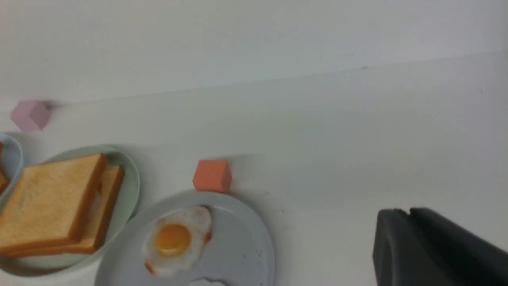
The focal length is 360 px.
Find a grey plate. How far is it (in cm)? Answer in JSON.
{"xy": [237, 261], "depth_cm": 38.0}
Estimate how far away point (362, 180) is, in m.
0.427
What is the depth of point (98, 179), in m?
0.431
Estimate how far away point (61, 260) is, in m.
0.409
